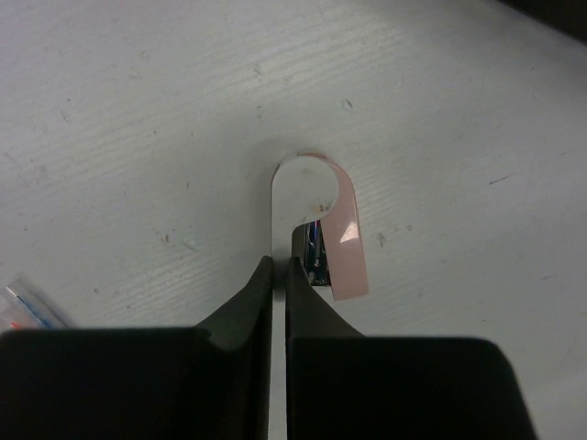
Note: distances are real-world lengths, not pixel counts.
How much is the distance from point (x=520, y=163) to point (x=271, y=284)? 13.0 centimetres
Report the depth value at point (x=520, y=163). 16.8 centimetres
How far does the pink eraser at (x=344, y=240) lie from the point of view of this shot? 14.8 centimetres
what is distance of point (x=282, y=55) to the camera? 14.6 centimetres
